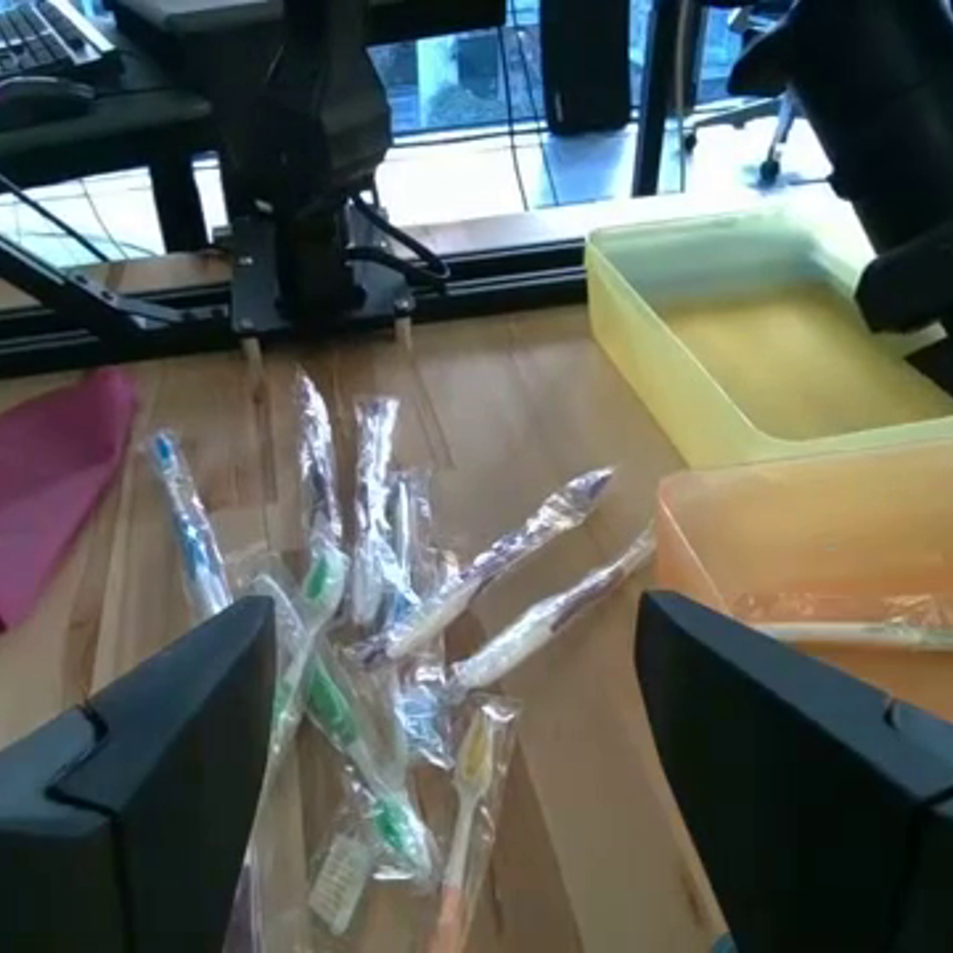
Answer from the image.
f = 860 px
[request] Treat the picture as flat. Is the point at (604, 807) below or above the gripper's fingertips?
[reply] Below
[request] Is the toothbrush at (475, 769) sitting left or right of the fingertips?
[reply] Right
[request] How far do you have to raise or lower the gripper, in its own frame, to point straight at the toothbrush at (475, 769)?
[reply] 15.4 centimetres down
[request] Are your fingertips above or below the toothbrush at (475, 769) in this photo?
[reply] Above
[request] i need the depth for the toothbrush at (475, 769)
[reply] 31.2 centimetres
